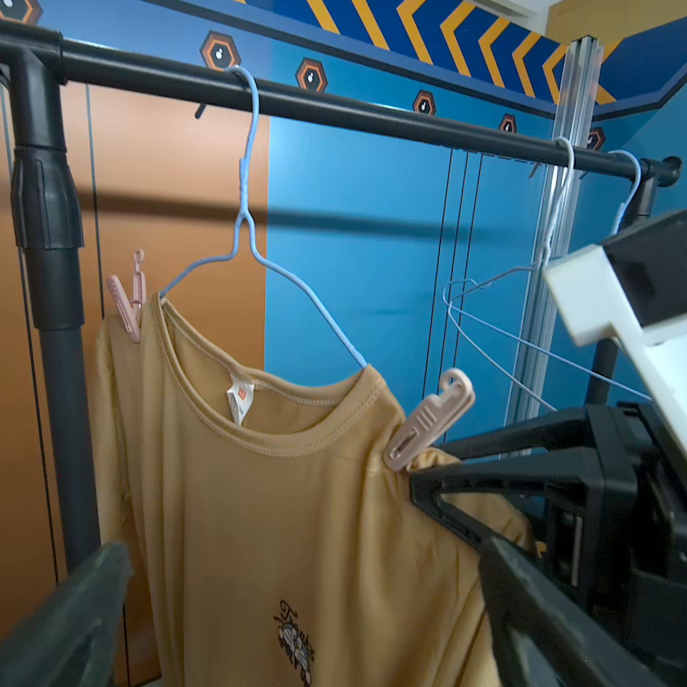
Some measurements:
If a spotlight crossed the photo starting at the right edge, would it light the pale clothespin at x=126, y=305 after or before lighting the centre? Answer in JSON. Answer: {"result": "after"}
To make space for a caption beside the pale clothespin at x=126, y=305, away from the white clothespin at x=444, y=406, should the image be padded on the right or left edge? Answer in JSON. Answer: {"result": "left"}
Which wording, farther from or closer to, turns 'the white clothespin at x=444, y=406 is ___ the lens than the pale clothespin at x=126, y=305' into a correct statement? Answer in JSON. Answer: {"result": "closer to"}
